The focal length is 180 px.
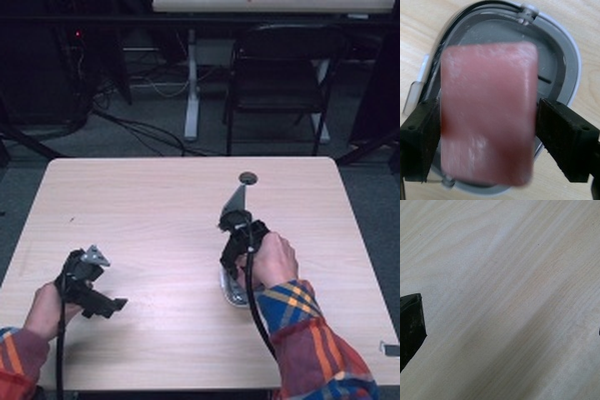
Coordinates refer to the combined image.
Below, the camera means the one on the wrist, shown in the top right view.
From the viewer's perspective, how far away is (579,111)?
180 mm

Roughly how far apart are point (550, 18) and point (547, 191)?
17.8 centimetres

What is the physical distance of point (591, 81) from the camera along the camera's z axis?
0.17m

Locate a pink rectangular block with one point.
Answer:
(488, 112)

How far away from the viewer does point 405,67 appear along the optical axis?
14.3 centimetres

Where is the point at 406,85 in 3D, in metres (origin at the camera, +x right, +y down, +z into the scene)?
(-0.082, -0.013, 0.148)

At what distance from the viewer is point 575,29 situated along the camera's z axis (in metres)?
0.15

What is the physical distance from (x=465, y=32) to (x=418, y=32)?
0.200 feet

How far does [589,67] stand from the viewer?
16.7cm

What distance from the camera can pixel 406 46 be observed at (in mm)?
137

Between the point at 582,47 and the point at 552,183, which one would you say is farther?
the point at 552,183

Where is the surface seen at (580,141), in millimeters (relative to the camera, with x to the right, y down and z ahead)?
(29, 15, 71)

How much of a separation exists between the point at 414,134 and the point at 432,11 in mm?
110

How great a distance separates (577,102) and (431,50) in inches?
5.42

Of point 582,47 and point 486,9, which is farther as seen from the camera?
point 582,47

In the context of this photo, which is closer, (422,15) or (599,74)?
(422,15)

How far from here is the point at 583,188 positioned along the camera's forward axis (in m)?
0.21

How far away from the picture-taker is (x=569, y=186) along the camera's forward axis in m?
0.21
